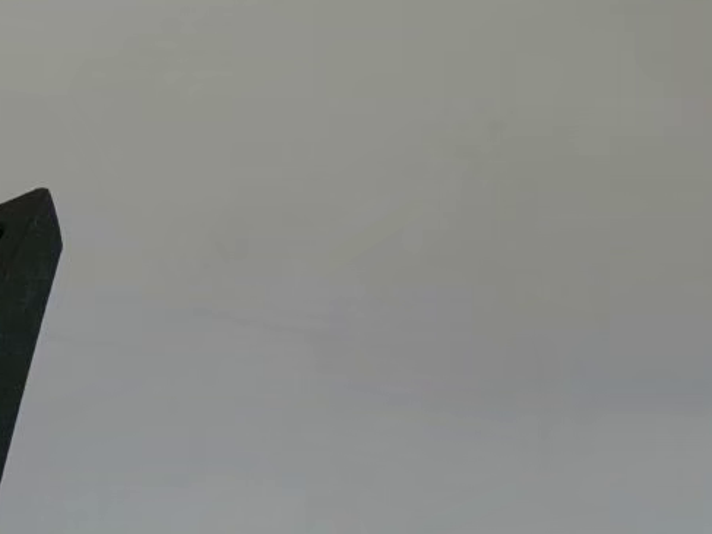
Question: Is it more than 90 cm from the camera to the point at (54, 439)?
Answer: No.

Question: What's the z-distance of the point at (334, 348) from the camera (cm)?
Answer: From the viewpoint of this photo, the point at (334, 348) is 40.2 cm away.

Question: Camera-to-point at (604, 110) range (cm)?
Answer: As far as I can tell, the point at (604, 110) is 53.9 cm from the camera.

Question: Give the 3D distance separating the point at (334, 348) and the point at (550, 356). (in cm)
Answer: The point at (334, 348) and the point at (550, 356) are 9.2 cm apart.

Question: Distance of the point at (358, 309) relative to the point at (633, 331) (cm)?
Answer: The estimated distance from the point at (358, 309) to the point at (633, 331) is 12.1 cm.

